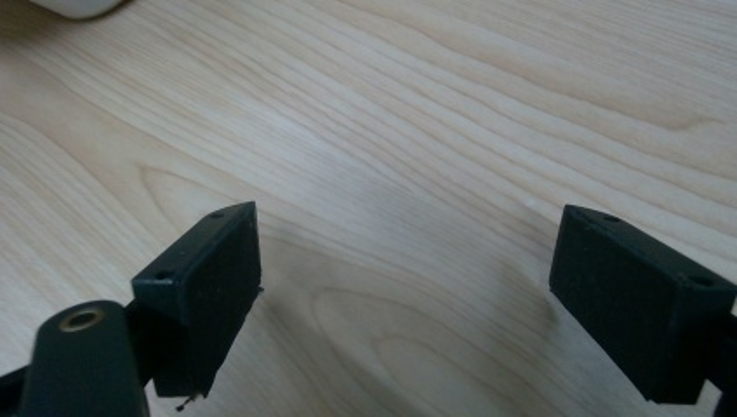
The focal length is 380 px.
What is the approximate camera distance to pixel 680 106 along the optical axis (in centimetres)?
13.8

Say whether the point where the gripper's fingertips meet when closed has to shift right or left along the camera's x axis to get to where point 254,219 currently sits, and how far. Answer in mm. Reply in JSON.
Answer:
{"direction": "left", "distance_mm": 36}

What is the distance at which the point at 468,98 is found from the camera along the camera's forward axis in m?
0.142

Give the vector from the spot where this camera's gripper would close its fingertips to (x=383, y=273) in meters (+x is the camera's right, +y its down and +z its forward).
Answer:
(-0.004, 0.013, -0.001)

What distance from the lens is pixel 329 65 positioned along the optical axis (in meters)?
0.151

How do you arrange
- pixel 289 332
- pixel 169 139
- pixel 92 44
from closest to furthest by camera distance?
pixel 289 332 < pixel 169 139 < pixel 92 44

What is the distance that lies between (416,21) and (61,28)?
0.510 feet

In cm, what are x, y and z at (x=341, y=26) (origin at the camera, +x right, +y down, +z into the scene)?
(-1.1, -7.8, 16.2)

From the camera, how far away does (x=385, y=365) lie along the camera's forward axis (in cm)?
9.9

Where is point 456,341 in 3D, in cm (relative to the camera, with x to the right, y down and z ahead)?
(2.4, 3.6, 10.2)

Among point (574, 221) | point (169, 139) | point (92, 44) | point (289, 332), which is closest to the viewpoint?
point (574, 221)

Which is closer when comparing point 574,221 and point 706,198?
point 574,221

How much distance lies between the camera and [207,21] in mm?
166

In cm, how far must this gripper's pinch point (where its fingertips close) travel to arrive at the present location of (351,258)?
1.6

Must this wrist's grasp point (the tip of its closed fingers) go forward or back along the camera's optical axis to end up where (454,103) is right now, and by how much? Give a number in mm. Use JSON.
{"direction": "forward", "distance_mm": 28}

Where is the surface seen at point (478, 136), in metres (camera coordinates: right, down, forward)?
(0.039, -0.025, 0.133)

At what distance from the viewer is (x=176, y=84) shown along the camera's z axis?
149 millimetres

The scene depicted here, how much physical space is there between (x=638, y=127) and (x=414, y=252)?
3.75 inches

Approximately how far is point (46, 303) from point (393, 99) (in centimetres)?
12.8

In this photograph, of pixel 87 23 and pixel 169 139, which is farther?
pixel 87 23

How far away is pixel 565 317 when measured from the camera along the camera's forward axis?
104 mm

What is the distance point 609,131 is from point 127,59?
0.190 metres

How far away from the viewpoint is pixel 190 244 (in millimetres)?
72

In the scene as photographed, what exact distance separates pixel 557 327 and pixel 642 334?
0.038 metres

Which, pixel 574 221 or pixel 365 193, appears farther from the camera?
pixel 365 193

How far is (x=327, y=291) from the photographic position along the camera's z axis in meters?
0.109

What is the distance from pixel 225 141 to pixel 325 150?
37 millimetres
